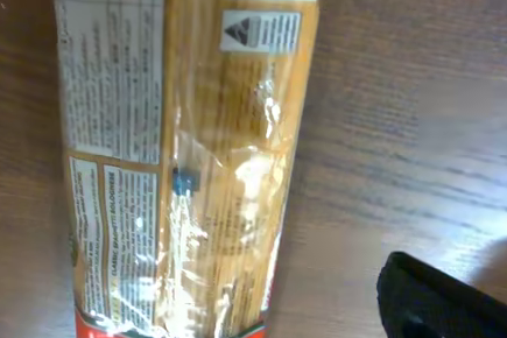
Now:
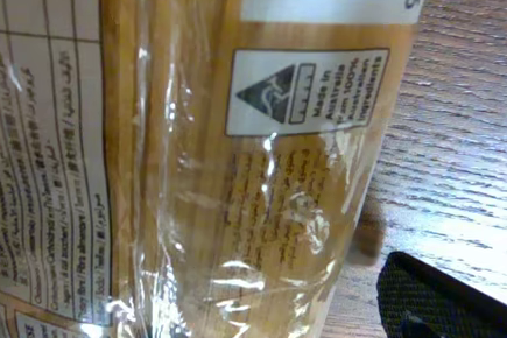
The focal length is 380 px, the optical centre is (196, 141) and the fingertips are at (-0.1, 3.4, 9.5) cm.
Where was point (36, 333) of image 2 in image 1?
[115, 177]
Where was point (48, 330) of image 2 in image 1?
[123, 173]
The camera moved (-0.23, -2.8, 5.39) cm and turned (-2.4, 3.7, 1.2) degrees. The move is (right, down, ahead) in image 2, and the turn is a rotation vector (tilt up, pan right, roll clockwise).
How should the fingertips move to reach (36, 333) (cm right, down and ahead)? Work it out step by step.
Same point in image 1: (115, 177)
Lens distortion: small
Without the rotation = (115, 177) rotated by (2.4, -3.7, -1.2) degrees = (90, 163)
Disparity in y = 163 - 333 = -170 px
Pixels from centre = 163 - 141 = 22 px
Depth = (focal length * move down - pixels from centre * move ahead) / disparity = (380 * (-2.8) - 22 * 5.39) / (-170) = (-1064 - 118.58) / (-170) = -1182.58 / (-170) = 7.0 cm
Right of the camera = (x - centre x) * depth / focal length = (36 - 196) * 7.0 / 380 = -2.9 cm
Down from the camera = (y - centre y) * depth / focal length = (333 - 141) * 7.0 / 380 = 3.5 cm
From the fingertips = (right, down, depth) - fingertips = (-2.9, 3.5, 7.0) - (-0.1, 3.4, 9.5) = (-2.8, 0.1, -2.5) cm
Between the fingers? maybe
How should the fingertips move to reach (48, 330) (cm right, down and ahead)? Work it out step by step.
Same point in image 1: (123, 173)
Lens distortion: small
Without the rotation = (123, 173) rotated by (2.4, -3.7, -1.2) degrees = (98, 159)
Disparity in y = 159 - 330 = -171 px
Pixels from centre = 159 - 141 = 18 px
Depth = (focal length * move down - pixels from centre * move ahead) / disparity = (380 * (-2.8) - 18 * 5.39) / (-171) = (-1064 - 97.02) / (-171) = -1161.02 / (-171) = 6.8 cm
Right of the camera = (x - centre x) * depth / focal length = (48 - 196) * 6.8 / 380 = -2.6 cm
Down from the camera = (y - centre y) * depth / focal length = (330 - 141) * 6.8 / 380 = 3.4 cm
From the fingertips = (right, down, depth) - fingertips = (-2.6, 3.4, 6.8) - (-0.1, 3.4, 9.5) = (-2.5, 0.0, -2.7) cm
Between the fingers? maybe
